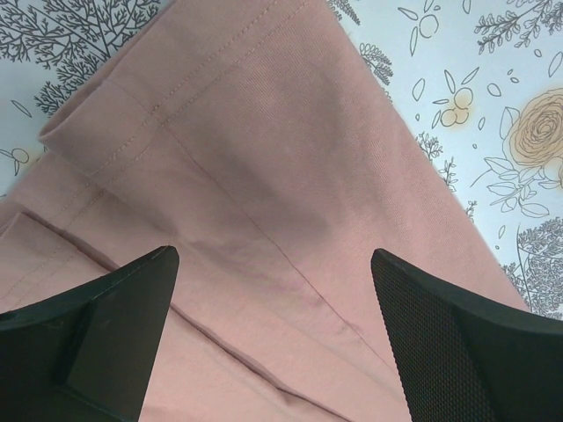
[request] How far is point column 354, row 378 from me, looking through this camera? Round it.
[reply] 25 cm
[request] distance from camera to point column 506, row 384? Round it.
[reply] 6 cm
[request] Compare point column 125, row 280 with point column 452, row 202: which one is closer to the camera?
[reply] Point column 125, row 280
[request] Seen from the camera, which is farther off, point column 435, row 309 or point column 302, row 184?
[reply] Point column 302, row 184
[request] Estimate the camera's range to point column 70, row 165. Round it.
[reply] 14 cm
